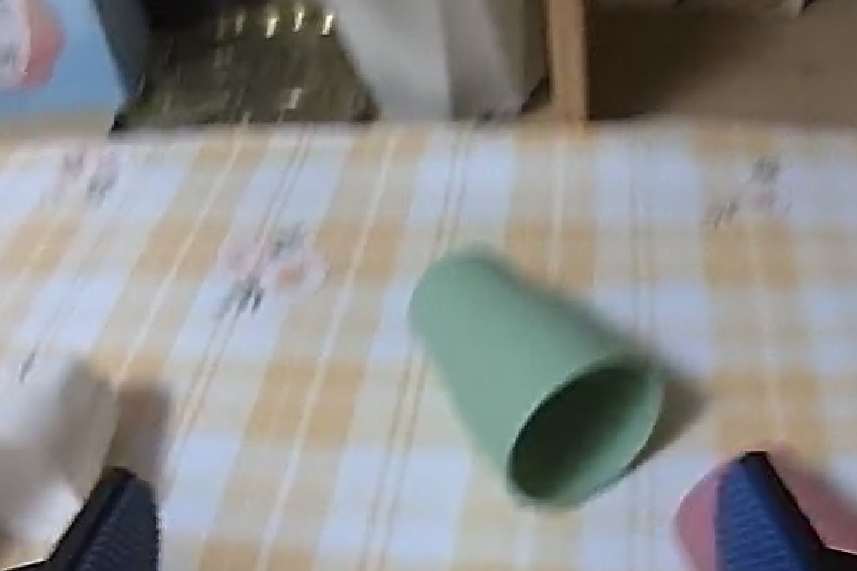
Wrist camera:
**Question:** Starting above the white cup @ column 30, row 456, does the gripper need to move right in the image to reach the green cup @ column 537, row 363?
**Answer:** yes

**Question:** In pixel coordinates with the origin at the top-left and y increasing downward, which has the smaller y value: the green cup @ column 537, row 363 or the white cup @ column 30, row 456?
**Answer:** the green cup

**Question:** If the robot visits the green cup @ column 537, row 363 first and then the white cup @ column 30, row 456, which way does it travel between them, right or left?
**Answer:** left

